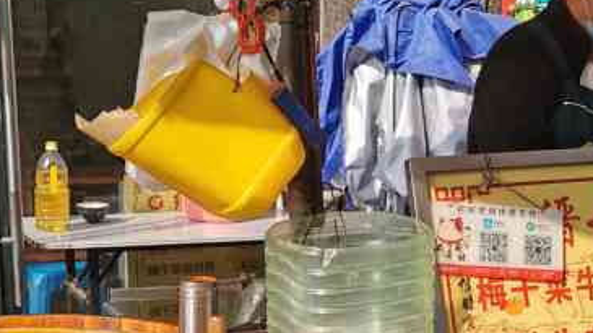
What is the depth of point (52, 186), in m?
3.899
